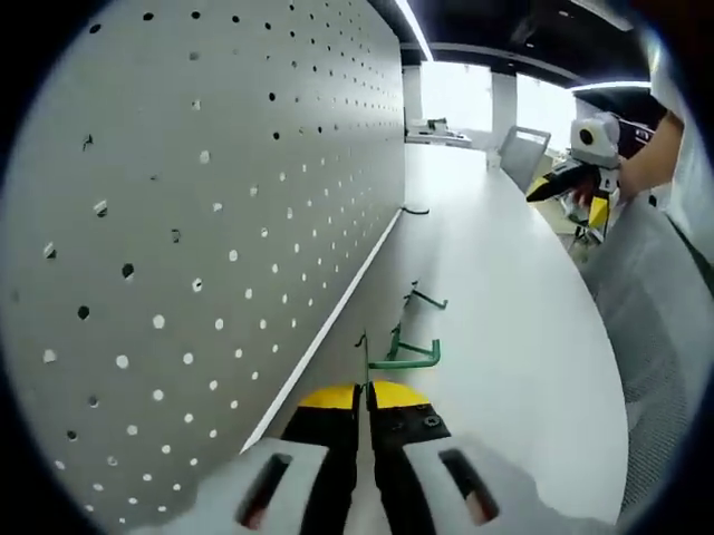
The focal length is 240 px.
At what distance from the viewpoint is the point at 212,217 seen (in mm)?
91

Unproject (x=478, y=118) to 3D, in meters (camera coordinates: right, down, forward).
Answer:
(2.564, -3.340, 3.841)

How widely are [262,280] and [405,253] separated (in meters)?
0.243

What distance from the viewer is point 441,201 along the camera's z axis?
0.516m

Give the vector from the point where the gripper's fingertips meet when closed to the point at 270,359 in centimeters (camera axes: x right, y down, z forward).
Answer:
(-6.0, 1.1, 2.6)

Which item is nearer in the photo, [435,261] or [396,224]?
[435,261]

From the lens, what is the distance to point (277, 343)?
0.514 feet

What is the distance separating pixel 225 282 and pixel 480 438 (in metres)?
0.200

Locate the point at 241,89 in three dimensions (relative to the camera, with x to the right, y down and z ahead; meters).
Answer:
(-0.059, -0.091, 0.080)

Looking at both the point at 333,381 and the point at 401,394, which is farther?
the point at 333,381

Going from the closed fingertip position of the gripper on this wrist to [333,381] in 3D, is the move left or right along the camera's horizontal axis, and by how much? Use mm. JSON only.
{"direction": "left", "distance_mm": 20}

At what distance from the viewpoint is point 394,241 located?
0.370 m

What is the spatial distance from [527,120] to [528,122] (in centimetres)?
3.6

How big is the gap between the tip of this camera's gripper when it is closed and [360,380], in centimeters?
7.2

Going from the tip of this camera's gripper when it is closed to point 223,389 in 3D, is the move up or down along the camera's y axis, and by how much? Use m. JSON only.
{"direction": "down", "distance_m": 0.018}

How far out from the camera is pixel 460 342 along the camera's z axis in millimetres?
206

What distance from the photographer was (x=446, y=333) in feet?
0.711

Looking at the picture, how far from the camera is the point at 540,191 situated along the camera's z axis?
231 millimetres

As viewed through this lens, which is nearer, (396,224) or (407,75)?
(396,224)

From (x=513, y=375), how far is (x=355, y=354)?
151 millimetres

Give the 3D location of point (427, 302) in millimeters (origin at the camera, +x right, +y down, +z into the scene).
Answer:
(76, 33, 255)

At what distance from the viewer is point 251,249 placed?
0.120 meters

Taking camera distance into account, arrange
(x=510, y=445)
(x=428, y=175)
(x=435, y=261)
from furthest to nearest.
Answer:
(x=428, y=175) → (x=435, y=261) → (x=510, y=445)

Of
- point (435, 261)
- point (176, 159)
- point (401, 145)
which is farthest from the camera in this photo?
point (401, 145)

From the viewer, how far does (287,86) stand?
107 millimetres

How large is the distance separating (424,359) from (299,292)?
12.2cm

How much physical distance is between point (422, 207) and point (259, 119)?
16.94 inches
